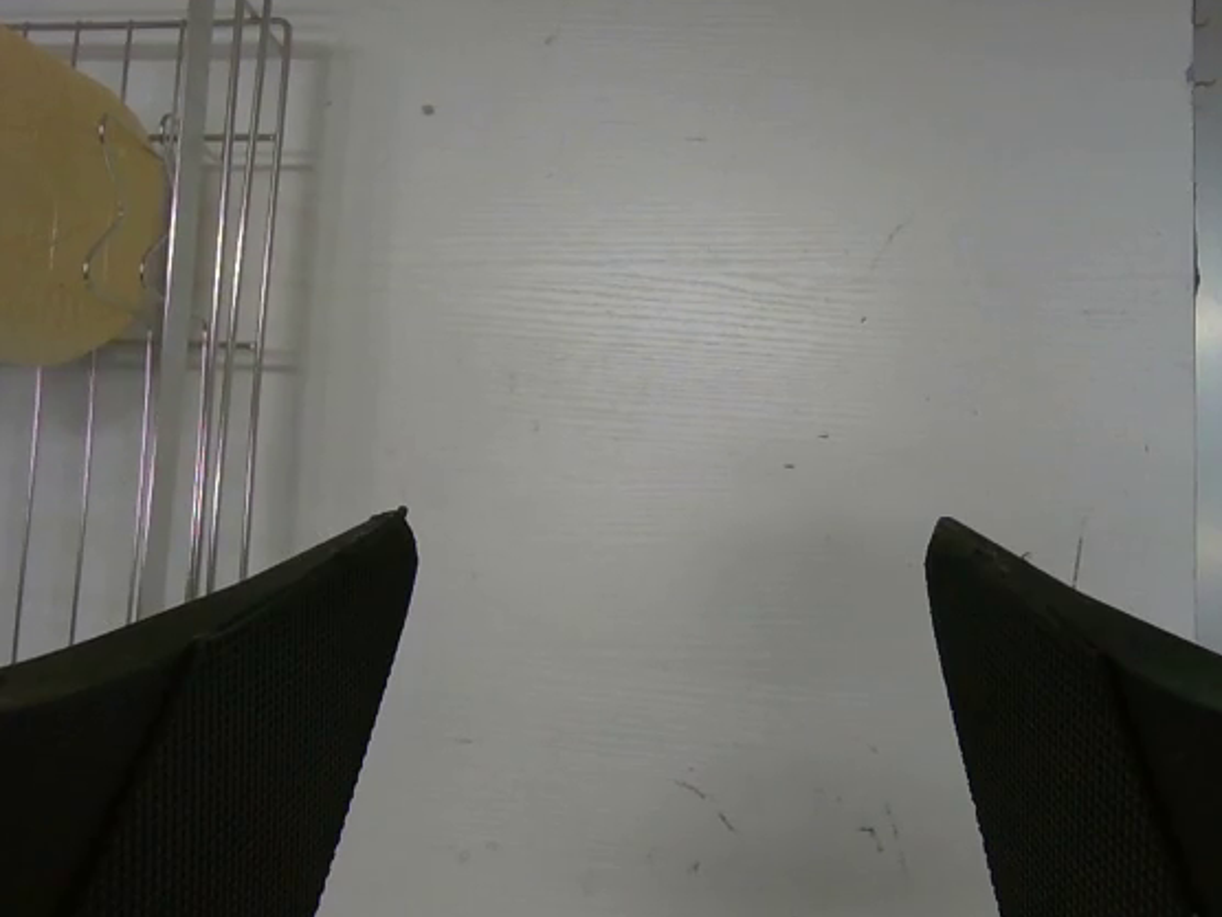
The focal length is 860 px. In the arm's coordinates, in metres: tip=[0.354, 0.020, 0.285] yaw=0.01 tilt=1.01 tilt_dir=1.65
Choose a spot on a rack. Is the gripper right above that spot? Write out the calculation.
Rack: at (128, 445)
Spot straight below the gripper: (748, 541)
Error right in the picture ≈ -0.330 m
Error up in the picture ≈ 0.047 m
Picture right, in the arm's axes = (cos(yaw), sin(yaw)) = (cos(0.01), sin(0.01)) = (1.000, 0.010)
Picture up, in the arm's axes = (-sin(yaw), cos(yaw)) = (-0.010, 1.000)
Move = error right · picture right + error up · picture up = -0.330 · (1.000, 0.010) + 0.047 · (-0.010, 1.000) = (-0.330, 0.044) m
Target = tip + move = (0.354, 0.020) + (-0.330, 0.044) = (0.024, 0.064) m
Length of the move = √((-0.330)² + 0.044²) = 0.333 m
Lined up (within 0.02 m)? 0.333 ≥ 0.02, so no
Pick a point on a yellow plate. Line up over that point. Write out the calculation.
Yellow plate: at (67, 188)
Spot straight below the gripper: (748, 541)
Error right in the picture ≈ -0.289 m
Error up in the picture ≈ 0.148 m
Picture right, in the arm's axes = (cos(yaw), sin(yaw)) = (cos(0.01), sin(0.01)) = (1.000, 0.010)
Picture up, in the arm's axes = (-sin(yaw), cos(yaw)) = (-0.010, 1.000)
Move = error right · picture right + error up · picture up = -0.289 · (1.000, 0.010) + 0.148 · (-0.010, 1.000) = (-0.290, 0.145) m
Target = tip + move = (0.354, 0.020) + (-0.290, 0.145) = (0.064, 0.165) m
Length of the move = √((-0.290)² + 0.145²) = 0.324 m
Lined up before the move (within 0.02 m)? 0.324 ≥ 0.02, so no
